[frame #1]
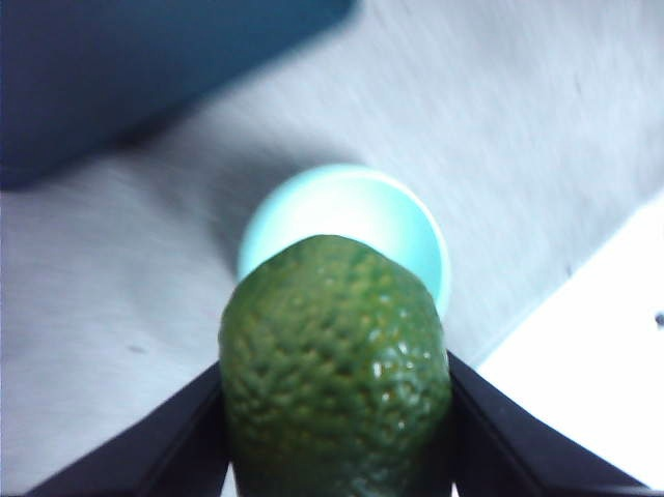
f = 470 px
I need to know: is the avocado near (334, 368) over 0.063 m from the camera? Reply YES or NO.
YES

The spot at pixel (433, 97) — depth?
0.361 m

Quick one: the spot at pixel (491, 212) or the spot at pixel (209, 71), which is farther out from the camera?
the spot at pixel (491, 212)

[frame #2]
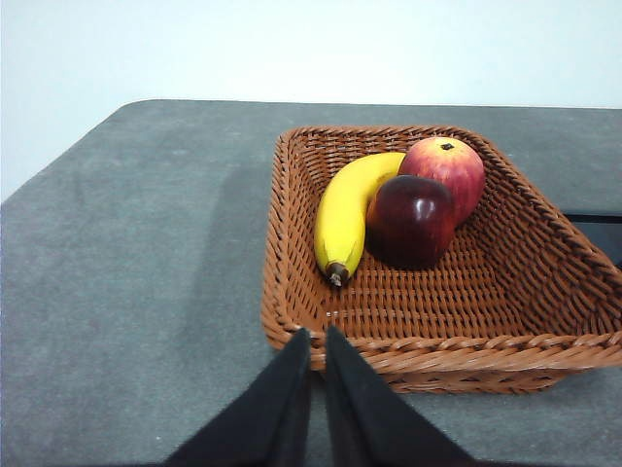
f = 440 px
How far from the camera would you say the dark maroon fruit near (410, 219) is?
0.301 m

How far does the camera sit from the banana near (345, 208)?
0.325 m

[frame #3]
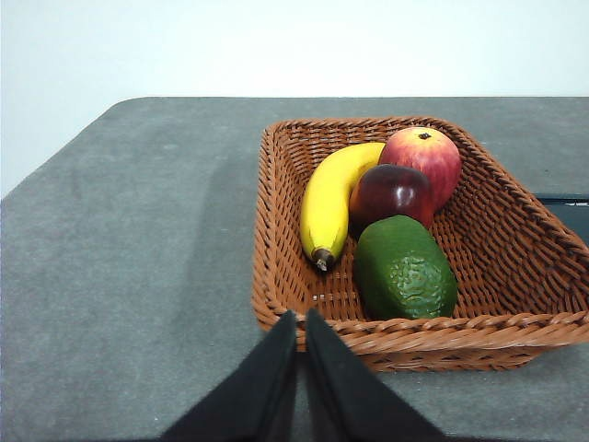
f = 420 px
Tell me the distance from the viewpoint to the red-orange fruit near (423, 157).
0.336 m

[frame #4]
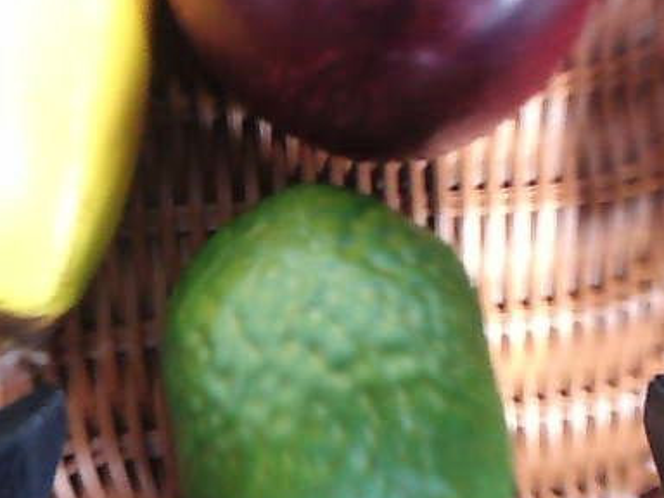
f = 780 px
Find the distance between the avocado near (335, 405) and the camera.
0.104 m

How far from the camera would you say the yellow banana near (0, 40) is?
0.111 m

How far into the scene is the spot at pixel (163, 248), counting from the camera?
0.159 m

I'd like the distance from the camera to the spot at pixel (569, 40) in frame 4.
0.111 m

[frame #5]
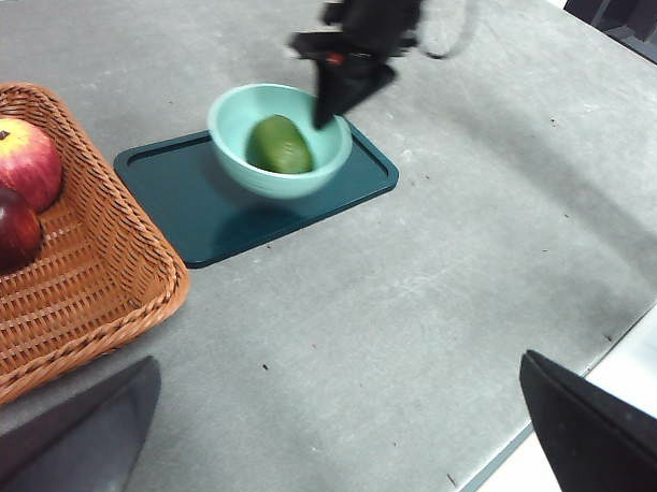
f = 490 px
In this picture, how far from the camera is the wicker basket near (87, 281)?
0.394 m

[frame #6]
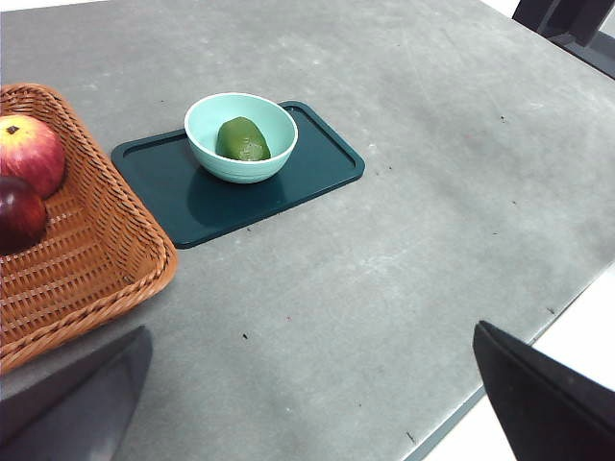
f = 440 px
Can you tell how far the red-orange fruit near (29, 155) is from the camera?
0.381 m

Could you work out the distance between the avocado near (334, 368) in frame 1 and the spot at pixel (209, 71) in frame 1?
0.275 m

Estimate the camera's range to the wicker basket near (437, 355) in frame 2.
0.195 m

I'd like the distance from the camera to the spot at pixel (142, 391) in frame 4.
0.165 m

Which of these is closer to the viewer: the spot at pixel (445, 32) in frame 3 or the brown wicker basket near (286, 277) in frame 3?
the brown wicker basket near (286, 277) in frame 3

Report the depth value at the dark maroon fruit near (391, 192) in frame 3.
0.301 m

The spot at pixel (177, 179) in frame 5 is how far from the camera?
0.494 m

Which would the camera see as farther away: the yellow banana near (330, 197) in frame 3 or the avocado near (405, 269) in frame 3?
the yellow banana

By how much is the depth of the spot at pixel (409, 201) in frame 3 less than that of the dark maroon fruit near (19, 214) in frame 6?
0.057 m

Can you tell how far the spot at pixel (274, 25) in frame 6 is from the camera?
0.769 m

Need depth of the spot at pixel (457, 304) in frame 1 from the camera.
0.350 m

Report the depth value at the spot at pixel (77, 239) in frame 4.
0.122 m

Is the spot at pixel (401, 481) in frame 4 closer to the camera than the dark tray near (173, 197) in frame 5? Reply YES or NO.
YES

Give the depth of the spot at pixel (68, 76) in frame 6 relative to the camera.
0.572 m

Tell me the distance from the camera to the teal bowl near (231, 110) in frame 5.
0.465 m

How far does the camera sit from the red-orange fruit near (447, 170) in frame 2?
0.336 m

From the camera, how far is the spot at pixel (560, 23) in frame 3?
0.667 m

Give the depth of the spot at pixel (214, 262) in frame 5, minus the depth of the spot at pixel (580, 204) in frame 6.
-0.153 m

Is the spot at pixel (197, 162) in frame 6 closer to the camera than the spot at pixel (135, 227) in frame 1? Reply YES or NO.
NO

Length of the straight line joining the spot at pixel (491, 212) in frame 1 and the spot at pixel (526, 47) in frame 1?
0.146 m

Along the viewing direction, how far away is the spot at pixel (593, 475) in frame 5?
0.090 m

